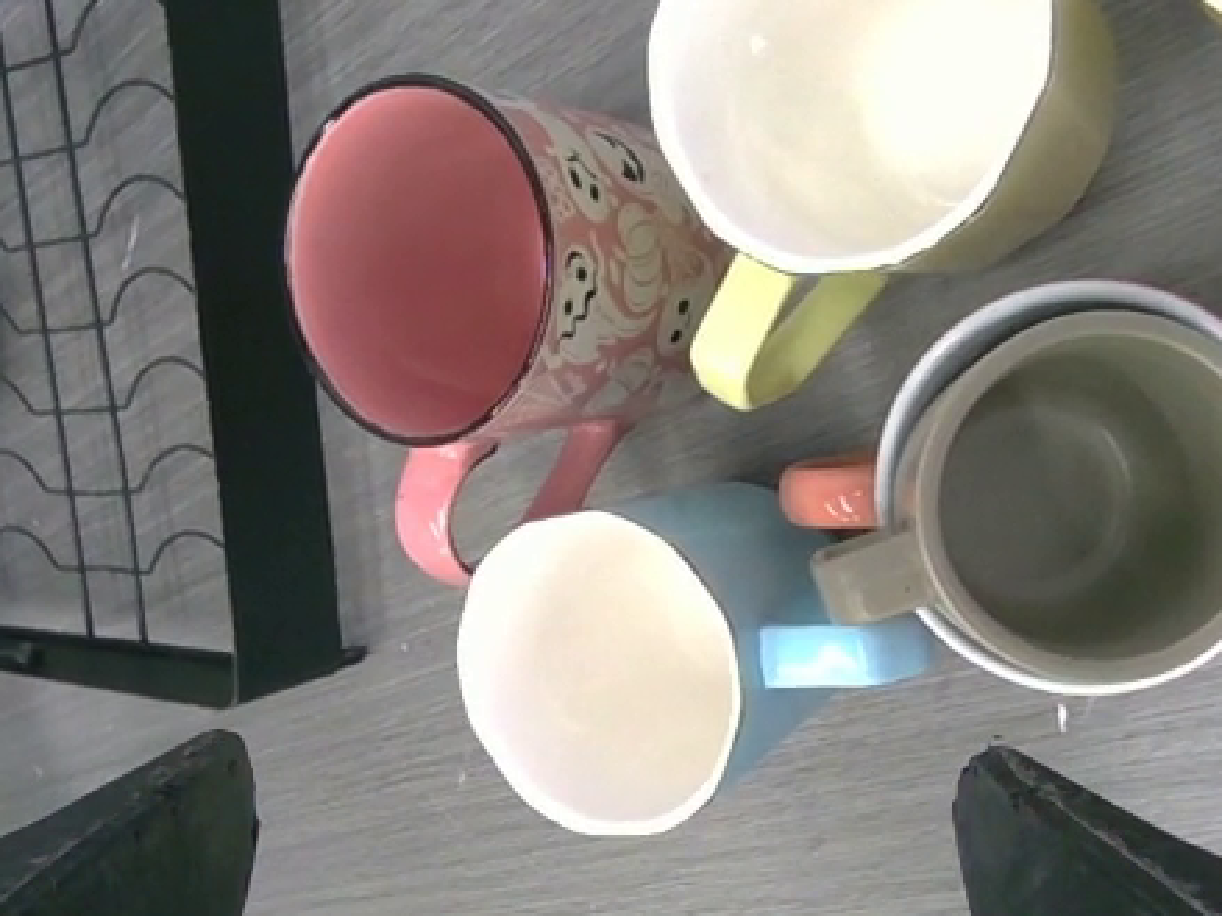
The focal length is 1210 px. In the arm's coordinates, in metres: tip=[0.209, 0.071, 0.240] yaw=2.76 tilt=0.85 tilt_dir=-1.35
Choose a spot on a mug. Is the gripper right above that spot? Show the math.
Mug: at (505, 254)
Where the gripper would land: (872, 626)
Error right in the image ≈ -0.112 m
Error up in the image ≈ 0.075 m
Image right, in the arm's axes = (cos(yaw), sin(yaw)) = (cos(2.76), sin(2.76)) = (-0.928, 0.372)
Image up, in the arm's axes = (-sin(yaw), cos(yaw)) = (-0.372, -0.928)
Move = error right * image right + error up * image up = -0.112 * (-0.928, 0.372) + 0.075 * (-0.372, -0.928) = (0.076, -0.111) m
Goal = tip + move = (0.209, 0.071) + (0.076, -0.111) = (0.285, -0.040) m
Distance to move = sqrt(0.076^2 + (-0.111)^2) = 0.135 m
Lined up (within 0.02 m)? 0.135 >= 0.02, so no
